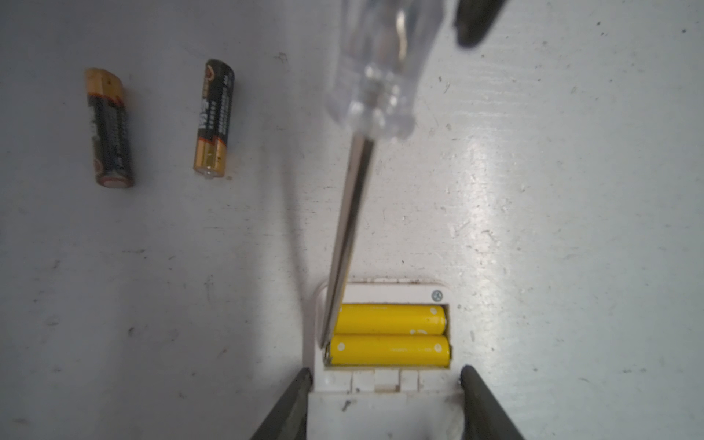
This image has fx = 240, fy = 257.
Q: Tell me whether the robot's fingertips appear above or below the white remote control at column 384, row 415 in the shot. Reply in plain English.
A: The robot's fingertips appear above the white remote control at column 384, row 415 in the shot.
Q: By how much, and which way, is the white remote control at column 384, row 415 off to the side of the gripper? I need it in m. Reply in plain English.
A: Close to 0.002 m to the right.
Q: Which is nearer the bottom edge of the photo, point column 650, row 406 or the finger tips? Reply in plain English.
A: Point column 650, row 406 is nearer the bottom of the photo than the finger tips.
